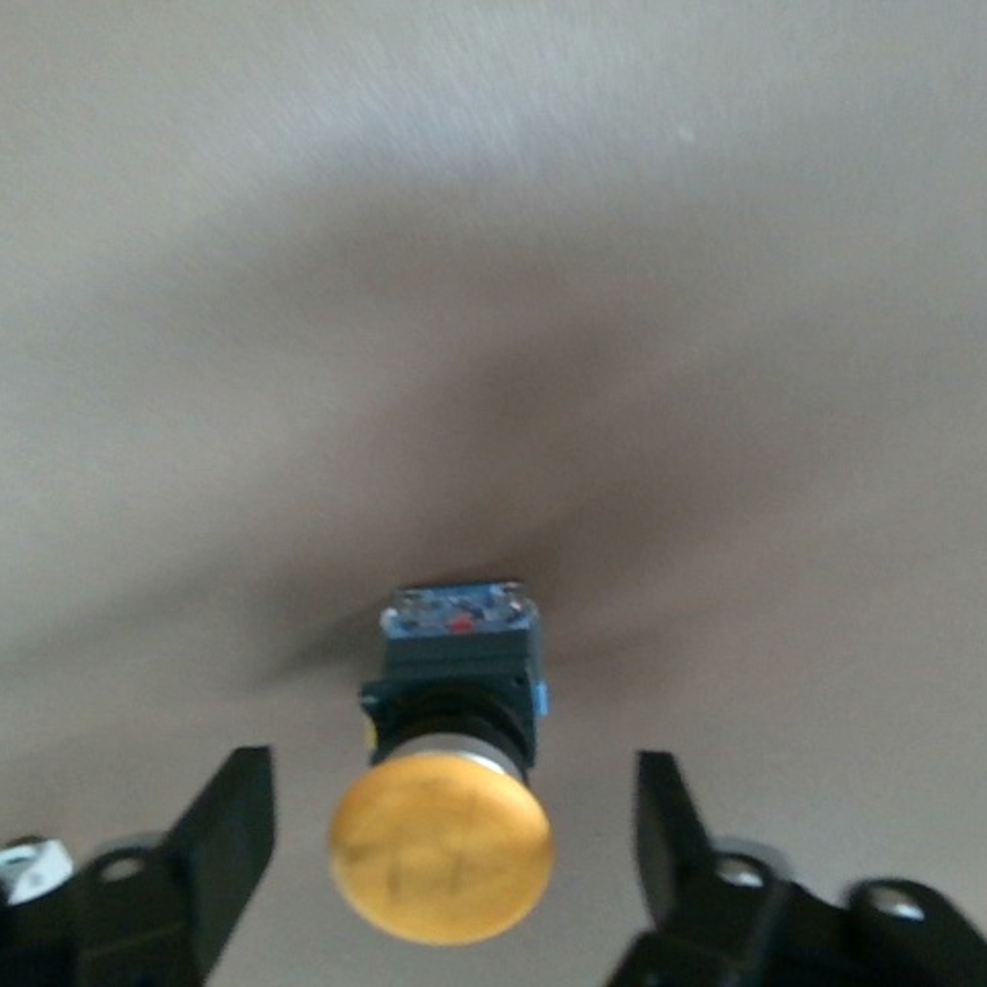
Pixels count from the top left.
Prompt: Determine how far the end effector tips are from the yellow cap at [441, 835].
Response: 1.5 inches

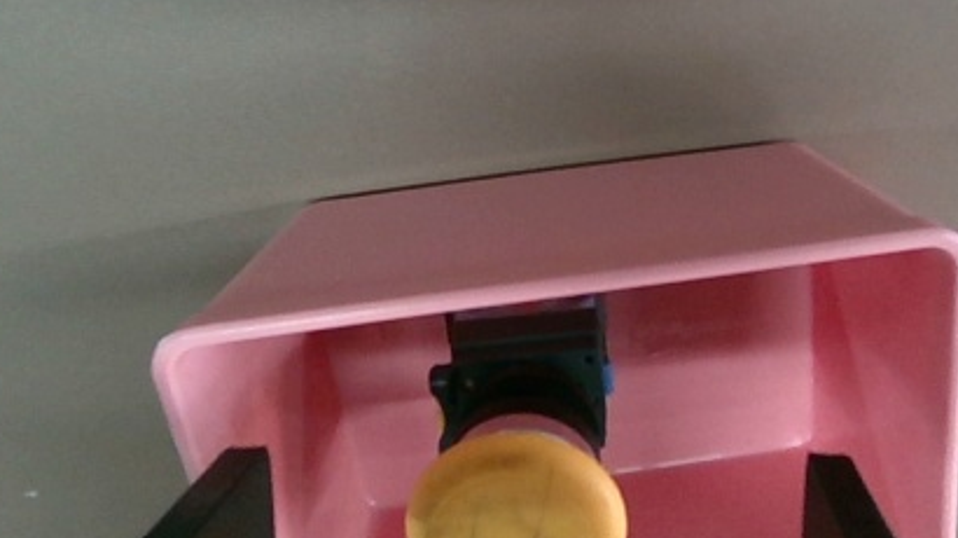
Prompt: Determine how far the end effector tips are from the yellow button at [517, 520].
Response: 0.4 inches

